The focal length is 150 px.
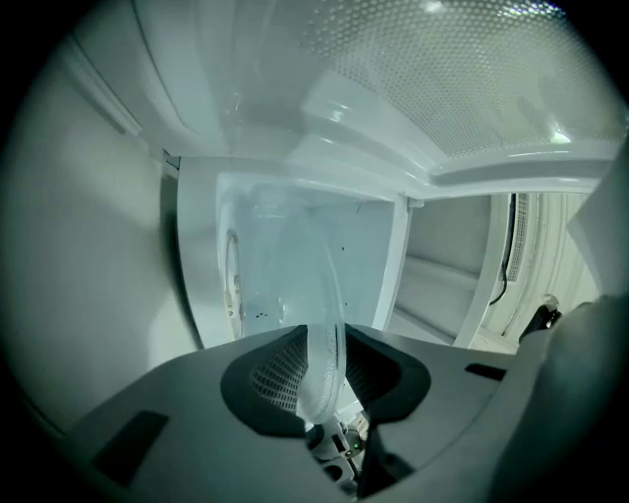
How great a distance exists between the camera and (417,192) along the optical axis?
0.128m

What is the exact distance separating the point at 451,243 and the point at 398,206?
0.524 feet

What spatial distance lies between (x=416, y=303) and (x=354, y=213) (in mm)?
240

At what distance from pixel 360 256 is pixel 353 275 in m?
0.031

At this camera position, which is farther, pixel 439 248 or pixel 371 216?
pixel 439 248

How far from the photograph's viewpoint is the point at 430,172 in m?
0.091

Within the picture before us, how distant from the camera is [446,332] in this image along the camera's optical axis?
0.686ft

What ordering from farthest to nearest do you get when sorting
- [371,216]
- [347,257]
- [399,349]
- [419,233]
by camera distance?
[419,233] → [347,257] → [371,216] → [399,349]

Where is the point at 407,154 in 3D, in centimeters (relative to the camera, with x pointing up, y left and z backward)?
(6.4, -5.7, -8.0)

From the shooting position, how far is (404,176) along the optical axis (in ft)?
0.351

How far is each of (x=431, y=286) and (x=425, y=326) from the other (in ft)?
0.292

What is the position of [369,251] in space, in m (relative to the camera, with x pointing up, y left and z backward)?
(0.000, -0.061, -0.184)

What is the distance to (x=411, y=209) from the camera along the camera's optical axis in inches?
6.26

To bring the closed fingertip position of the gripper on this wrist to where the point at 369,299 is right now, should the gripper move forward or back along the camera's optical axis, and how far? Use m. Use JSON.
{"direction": "forward", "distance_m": 0.075}

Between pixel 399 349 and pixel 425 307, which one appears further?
pixel 425 307

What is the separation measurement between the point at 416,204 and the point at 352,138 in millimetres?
119

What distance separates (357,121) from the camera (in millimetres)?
60

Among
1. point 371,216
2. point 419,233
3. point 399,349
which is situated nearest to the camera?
point 399,349

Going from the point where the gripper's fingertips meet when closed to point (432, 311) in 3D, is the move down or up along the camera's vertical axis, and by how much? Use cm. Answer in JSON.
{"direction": "down", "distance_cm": 6.8}

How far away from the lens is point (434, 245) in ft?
0.804

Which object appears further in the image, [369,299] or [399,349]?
[369,299]

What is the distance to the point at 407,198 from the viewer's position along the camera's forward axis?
6.16 inches

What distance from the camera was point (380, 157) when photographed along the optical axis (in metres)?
0.088

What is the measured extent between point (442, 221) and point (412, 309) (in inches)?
7.67

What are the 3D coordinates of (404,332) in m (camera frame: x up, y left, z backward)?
(-0.189, -0.192, -0.291)

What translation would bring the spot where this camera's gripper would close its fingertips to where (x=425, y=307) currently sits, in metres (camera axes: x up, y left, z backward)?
(-0.062, -0.205, -0.149)

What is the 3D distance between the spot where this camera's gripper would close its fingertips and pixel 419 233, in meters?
0.271
